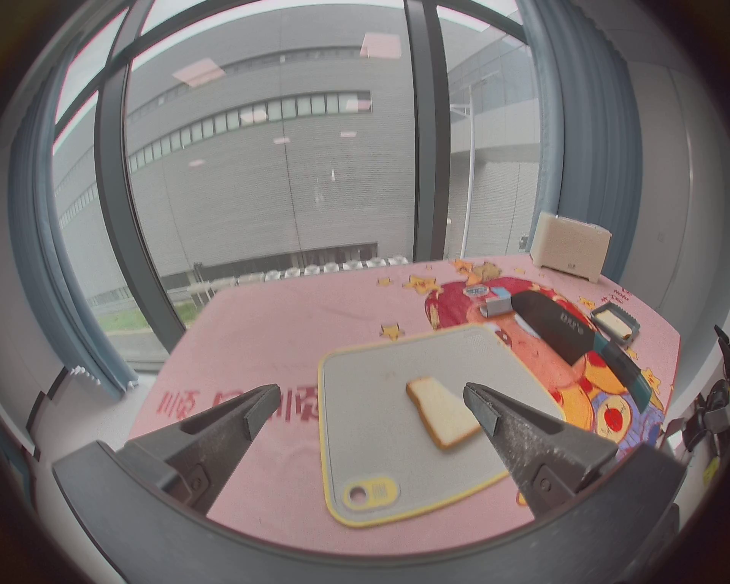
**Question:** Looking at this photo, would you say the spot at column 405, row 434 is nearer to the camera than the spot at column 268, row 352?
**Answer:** yes

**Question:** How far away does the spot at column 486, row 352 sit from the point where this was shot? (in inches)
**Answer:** 9.5 in

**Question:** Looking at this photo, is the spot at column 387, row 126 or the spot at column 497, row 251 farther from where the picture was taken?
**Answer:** the spot at column 497, row 251

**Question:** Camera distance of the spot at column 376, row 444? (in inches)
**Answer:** 6.1 in

